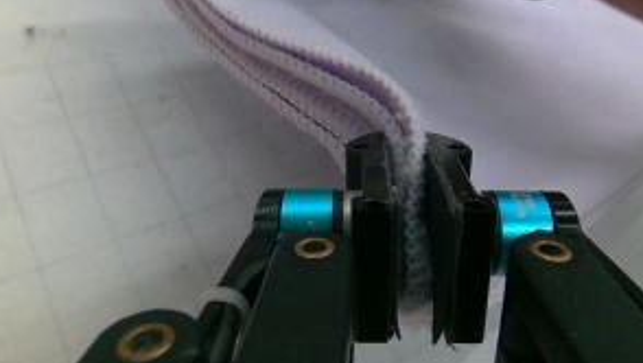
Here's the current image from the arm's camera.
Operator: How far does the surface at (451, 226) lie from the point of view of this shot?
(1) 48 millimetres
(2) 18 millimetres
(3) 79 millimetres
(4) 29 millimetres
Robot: (3)
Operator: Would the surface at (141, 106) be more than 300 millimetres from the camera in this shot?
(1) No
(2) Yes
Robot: (1)
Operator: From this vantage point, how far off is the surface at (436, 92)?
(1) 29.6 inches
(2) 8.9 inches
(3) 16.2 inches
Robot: (2)
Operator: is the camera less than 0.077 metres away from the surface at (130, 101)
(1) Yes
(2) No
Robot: (2)
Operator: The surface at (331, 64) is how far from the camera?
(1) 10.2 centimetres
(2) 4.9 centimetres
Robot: (1)
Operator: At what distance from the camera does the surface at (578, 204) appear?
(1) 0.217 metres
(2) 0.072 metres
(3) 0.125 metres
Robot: (1)
